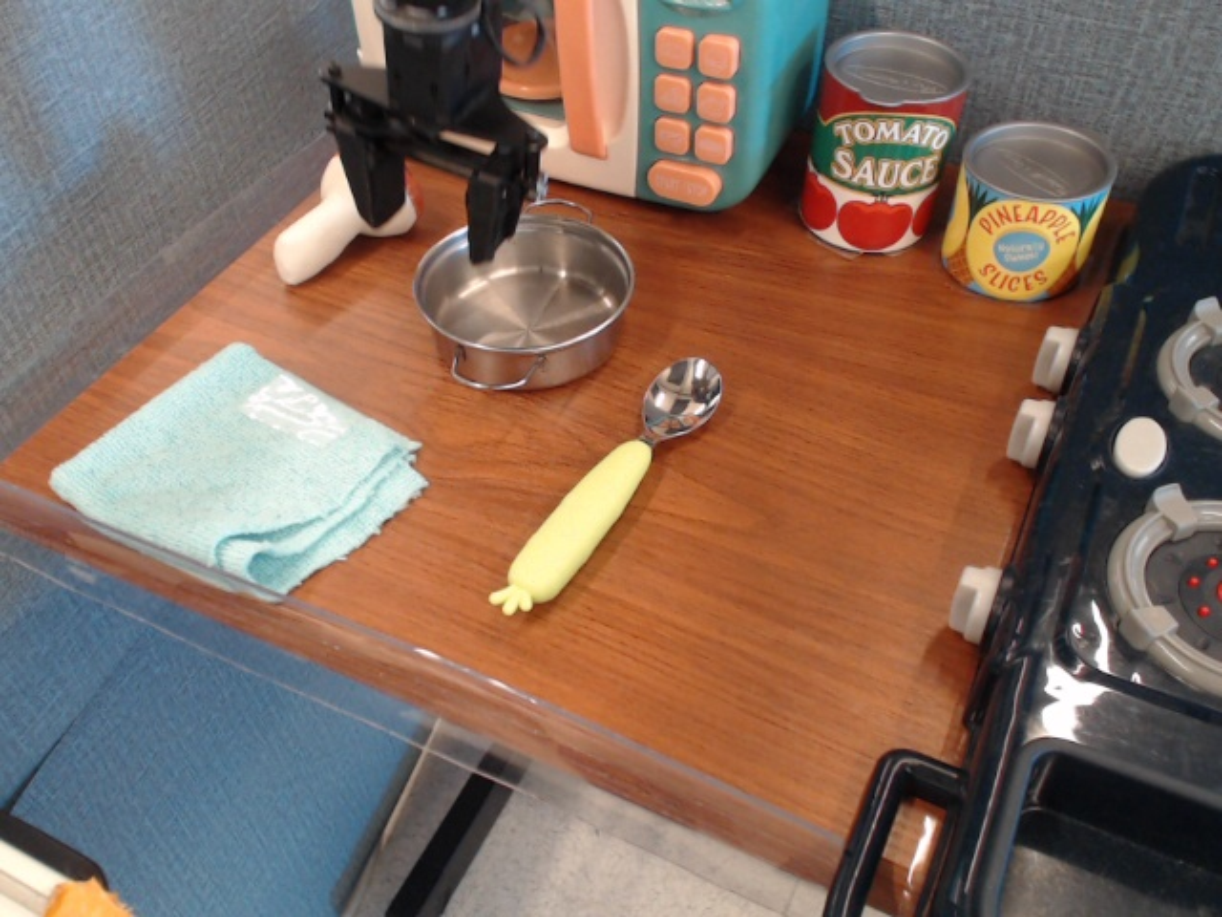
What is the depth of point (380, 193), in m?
0.514
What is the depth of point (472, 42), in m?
0.456
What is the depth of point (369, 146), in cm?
48.9
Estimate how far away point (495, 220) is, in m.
0.482
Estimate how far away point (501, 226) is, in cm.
48.5
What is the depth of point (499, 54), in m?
0.480
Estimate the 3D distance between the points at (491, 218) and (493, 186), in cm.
1.7
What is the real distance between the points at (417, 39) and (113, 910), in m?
0.320
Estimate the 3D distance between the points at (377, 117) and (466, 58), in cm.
6.0
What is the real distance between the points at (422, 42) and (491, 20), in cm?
3.7
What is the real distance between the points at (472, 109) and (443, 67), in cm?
3.0
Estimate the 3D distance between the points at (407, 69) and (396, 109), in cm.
2.1
